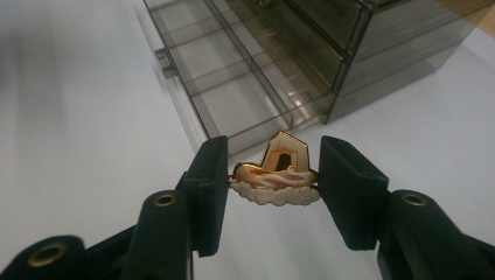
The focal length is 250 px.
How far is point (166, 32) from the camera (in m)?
0.278
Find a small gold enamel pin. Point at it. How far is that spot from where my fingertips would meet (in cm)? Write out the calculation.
Where the fingertips would meet: pixel (267, 154), depth ≈ 11.2 cm
Small gold enamel pin: pixel (276, 182), depth ≈ 8.6 cm
Forward = object depth − fingertip depth = 8.6 − 11.2 = -2.6 cm
Right of the fingertips ≈ 0.1 cm
Down from the fingertips ≈ 0.8 cm
Straight-line distance = √(forward² + right² + down²) = √((-2.6)² + 0.1² + 0.8²) = 2.7 cm
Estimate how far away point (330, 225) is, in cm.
17.4
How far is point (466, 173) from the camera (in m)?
0.192
